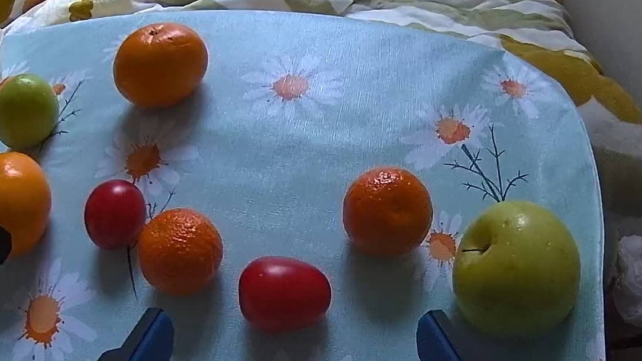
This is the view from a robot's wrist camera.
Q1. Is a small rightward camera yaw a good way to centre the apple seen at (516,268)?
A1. yes

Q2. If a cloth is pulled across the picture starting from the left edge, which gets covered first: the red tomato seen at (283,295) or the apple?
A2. the red tomato

